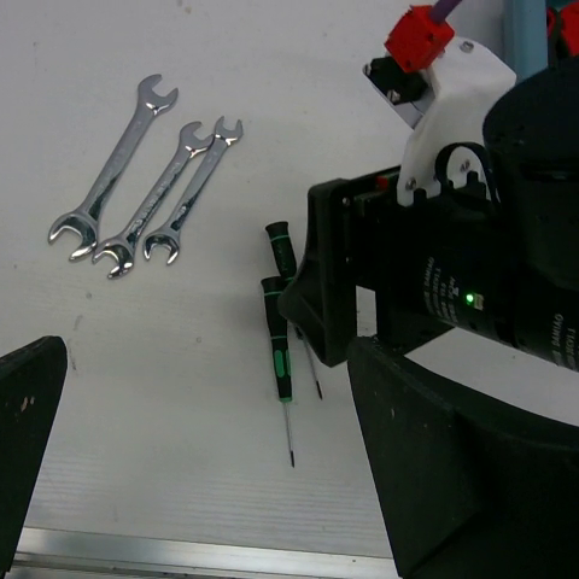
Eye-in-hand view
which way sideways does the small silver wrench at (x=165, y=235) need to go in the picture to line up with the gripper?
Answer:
right
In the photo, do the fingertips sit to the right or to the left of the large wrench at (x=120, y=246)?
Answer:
right
